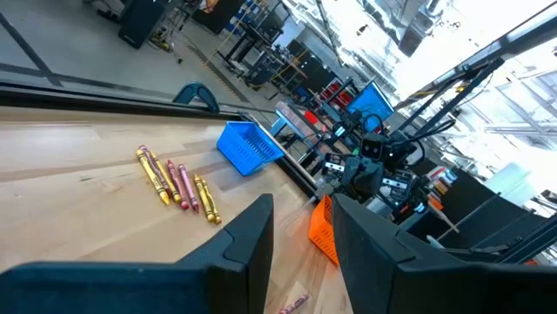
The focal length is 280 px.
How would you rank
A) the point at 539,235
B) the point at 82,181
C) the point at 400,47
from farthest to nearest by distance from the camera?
the point at 400,47 > the point at 539,235 > the point at 82,181

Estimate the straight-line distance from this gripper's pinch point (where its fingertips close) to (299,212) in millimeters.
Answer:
546

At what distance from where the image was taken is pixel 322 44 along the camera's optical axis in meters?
4.329

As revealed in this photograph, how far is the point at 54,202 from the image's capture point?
0.248 metres

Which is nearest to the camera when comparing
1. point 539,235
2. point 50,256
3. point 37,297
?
point 37,297

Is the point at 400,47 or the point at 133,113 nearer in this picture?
the point at 133,113

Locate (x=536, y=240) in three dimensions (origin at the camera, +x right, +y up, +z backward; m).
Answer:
(0.568, -0.179, -0.619)

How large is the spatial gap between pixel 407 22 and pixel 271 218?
4372 mm

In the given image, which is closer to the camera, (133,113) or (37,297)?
(37,297)

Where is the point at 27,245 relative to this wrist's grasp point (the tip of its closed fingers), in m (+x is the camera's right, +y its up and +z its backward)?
(-0.201, -0.046, -0.101)

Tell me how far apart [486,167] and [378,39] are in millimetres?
2382

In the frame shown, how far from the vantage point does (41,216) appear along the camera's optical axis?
0.232 m

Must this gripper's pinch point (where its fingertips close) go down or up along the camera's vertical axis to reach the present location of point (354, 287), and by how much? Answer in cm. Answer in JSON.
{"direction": "down", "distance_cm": 1.9}

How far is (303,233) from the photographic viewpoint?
0.572 metres

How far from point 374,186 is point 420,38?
3943mm

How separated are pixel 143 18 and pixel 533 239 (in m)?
3.477

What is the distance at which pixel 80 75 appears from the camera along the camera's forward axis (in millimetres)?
1948

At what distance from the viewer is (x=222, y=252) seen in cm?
6.1

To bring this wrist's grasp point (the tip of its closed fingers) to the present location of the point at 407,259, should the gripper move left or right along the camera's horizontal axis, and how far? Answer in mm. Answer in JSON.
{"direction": "right", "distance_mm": 17}

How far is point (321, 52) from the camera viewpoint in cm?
436.5

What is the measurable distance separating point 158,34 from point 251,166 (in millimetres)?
3709

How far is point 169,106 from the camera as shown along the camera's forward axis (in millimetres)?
523

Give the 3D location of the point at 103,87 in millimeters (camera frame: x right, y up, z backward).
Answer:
(-1299, 526, -2045)

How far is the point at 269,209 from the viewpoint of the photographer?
0.087 metres

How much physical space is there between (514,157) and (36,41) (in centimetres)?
519.4

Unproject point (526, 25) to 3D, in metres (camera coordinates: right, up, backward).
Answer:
(1.691, 0.916, -1.915)

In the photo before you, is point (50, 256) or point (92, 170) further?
point (92, 170)
